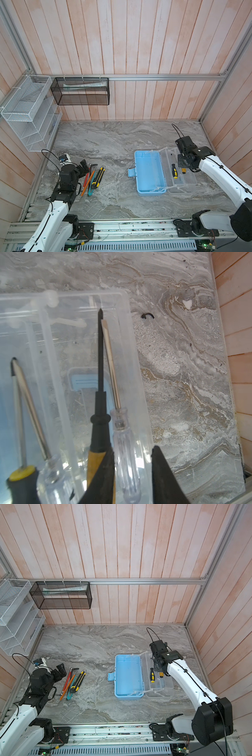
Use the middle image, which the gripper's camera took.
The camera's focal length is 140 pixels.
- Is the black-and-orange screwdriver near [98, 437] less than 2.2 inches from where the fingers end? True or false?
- true
